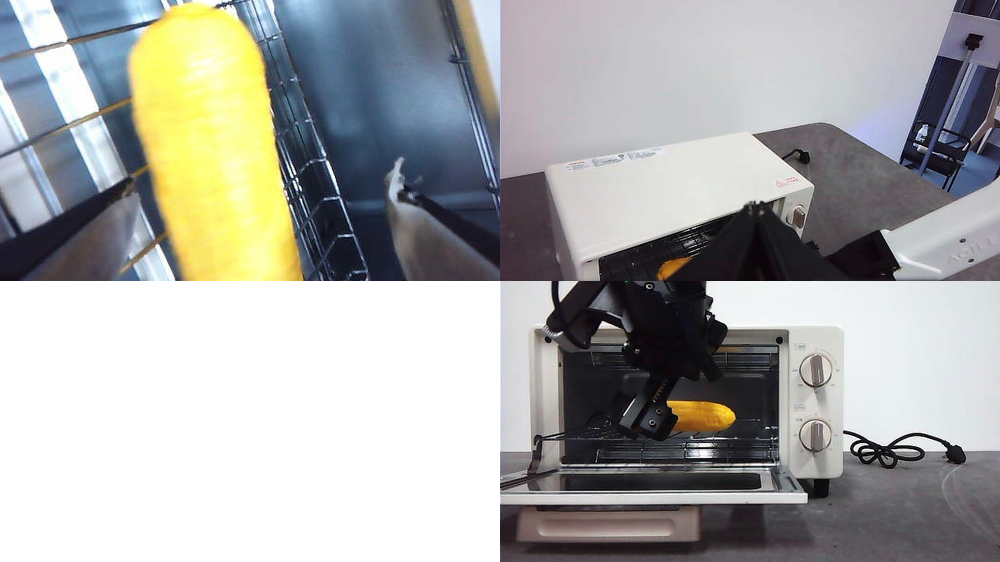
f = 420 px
Q1. Horizontal alignment with the corn at pixel (212, 184) requires moving which way, left or right?
A1. left

